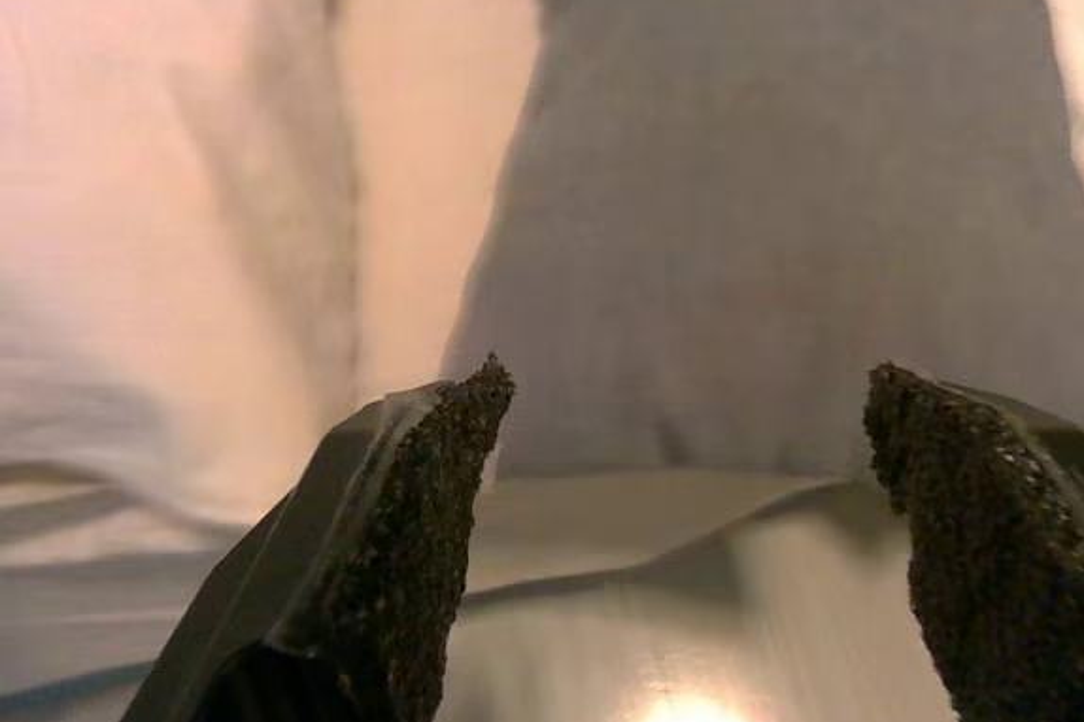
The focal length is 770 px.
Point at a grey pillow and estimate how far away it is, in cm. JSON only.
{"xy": [790, 172], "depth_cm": 27.5}
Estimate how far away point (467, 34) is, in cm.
45.8
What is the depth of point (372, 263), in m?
0.37
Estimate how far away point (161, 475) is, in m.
0.24
